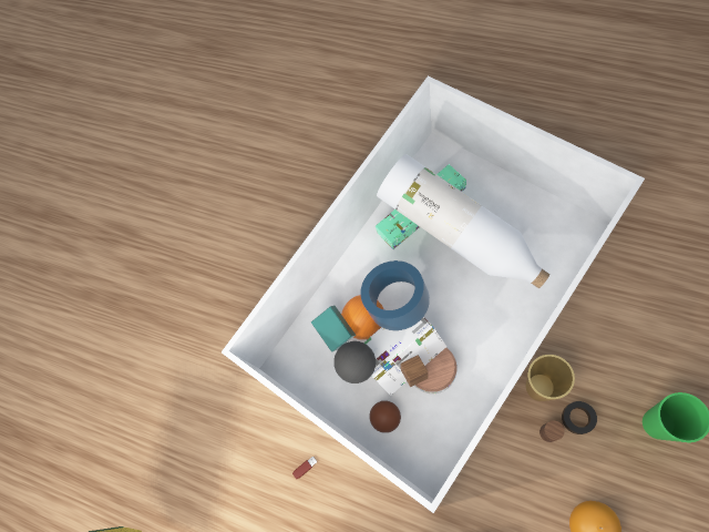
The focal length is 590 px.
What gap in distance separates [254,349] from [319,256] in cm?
20.0

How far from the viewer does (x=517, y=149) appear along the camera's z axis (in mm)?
1065

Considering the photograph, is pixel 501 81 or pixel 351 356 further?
pixel 501 81

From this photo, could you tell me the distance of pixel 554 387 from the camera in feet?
3.286

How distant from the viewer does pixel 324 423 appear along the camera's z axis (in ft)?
2.882

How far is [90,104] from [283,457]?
3.057 ft

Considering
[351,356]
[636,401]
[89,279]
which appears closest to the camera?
[351,356]

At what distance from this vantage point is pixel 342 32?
1.330m

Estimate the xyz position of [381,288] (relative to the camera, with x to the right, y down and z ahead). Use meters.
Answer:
(0.046, 0.039, 1.010)

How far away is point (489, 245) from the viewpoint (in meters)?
0.957

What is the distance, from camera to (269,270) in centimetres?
116.1

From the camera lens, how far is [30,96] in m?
1.407

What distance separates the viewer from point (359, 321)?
101.7cm

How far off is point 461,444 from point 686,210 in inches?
23.08

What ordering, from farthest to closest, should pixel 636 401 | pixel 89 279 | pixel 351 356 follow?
pixel 89 279, pixel 636 401, pixel 351 356

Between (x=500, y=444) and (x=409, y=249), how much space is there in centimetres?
38.3

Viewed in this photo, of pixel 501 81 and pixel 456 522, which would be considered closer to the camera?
pixel 456 522

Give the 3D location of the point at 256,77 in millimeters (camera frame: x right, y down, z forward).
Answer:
(-221, -426, 1325)

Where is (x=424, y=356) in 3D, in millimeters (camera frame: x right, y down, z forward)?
(117, 151, 987)

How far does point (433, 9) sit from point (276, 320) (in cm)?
78.6

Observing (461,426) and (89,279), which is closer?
(461,426)

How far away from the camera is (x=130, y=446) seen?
108.3 cm

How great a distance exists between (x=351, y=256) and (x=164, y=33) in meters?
0.754
